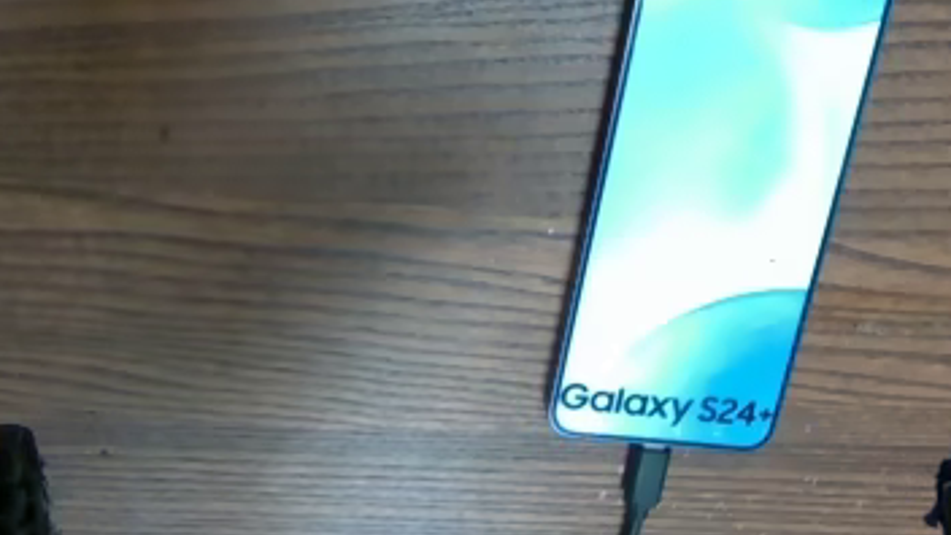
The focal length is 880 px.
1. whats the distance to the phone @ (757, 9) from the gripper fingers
approx. 0.188 metres
